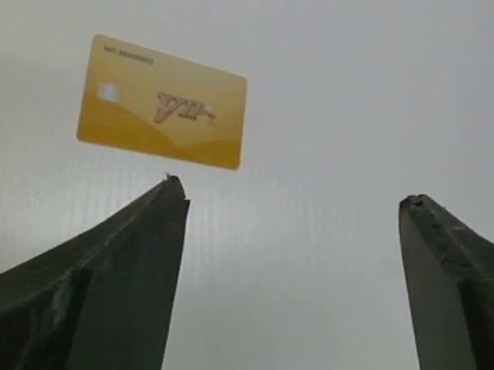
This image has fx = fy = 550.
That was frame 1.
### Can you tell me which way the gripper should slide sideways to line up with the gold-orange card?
left

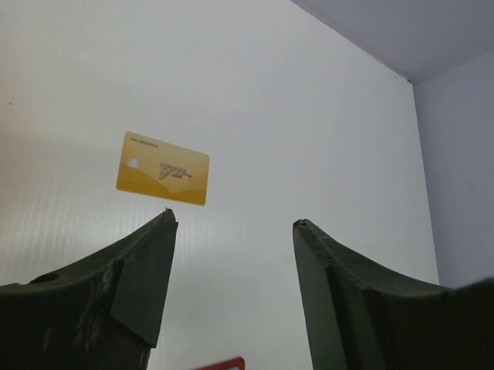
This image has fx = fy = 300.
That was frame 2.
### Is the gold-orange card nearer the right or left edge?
left

